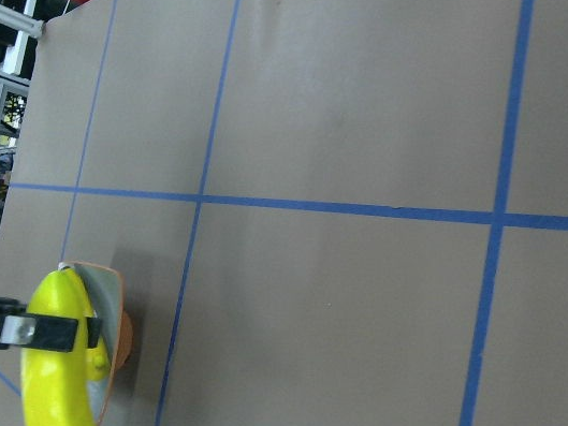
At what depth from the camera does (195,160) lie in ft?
2.25

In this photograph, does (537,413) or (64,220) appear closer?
(537,413)

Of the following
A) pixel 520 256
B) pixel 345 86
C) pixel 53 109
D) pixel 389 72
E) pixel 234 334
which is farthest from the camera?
pixel 53 109

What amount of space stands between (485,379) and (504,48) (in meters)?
0.26

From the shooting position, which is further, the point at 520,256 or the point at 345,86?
the point at 345,86

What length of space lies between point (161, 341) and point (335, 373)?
0.30m

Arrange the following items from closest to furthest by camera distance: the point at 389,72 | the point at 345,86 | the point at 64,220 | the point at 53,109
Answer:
the point at 389,72 → the point at 345,86 → the point at 64,220 → the point at 53,109

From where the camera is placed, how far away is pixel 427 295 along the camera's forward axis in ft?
1.34

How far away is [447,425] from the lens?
378 millimetres

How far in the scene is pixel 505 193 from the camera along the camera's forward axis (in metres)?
0.38

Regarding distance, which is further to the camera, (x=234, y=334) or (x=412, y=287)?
(x=234, y=334)

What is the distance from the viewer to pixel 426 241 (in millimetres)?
419

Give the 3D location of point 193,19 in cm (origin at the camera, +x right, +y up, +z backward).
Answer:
(-13.4, 28.9, -75.3)

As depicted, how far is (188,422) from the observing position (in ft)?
1.97

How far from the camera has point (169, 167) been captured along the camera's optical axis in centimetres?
73.1

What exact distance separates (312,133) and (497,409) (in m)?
0.32

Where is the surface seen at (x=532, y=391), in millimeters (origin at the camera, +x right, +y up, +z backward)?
(175, -126, -340)

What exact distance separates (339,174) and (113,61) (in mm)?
615

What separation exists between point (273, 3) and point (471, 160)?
352 mm

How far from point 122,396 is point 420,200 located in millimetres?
528

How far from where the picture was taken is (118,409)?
2.348 feet

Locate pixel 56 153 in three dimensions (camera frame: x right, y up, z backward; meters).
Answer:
(-0.472, 0.122, -1.053)

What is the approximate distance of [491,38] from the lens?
409mm
